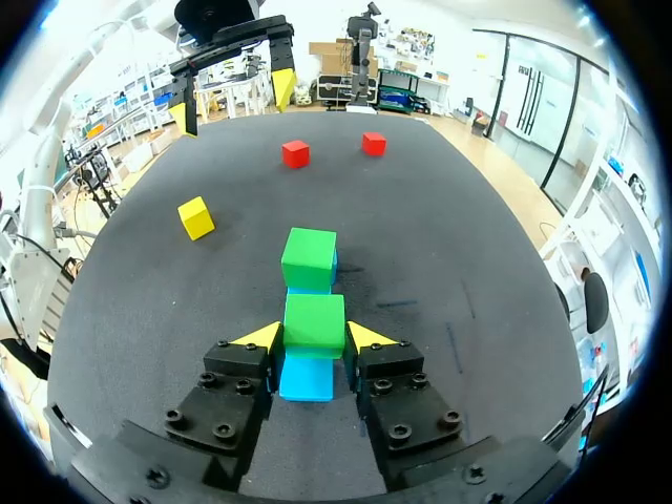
Input: Suppose I flip the picture like a mirror. Where does the yellow cube at (x=194, y=215) land relative to the red cube at (x=295, y=151): right or left?
Output: right
Input: From the camera's view, the space between the yellow cube at (x=194, y=215) and the red cube at (x=295, y=151) lies on which side of the red cube at (x=295, y=151), left or right?
Output: left
Input: If a point cloud filter discards everything beyond a cutoff distance, which of the green cube at (x=313, y=315) or the yellow cube at (x=194, y=215) could survive while the other is cut?
Output: the green cube
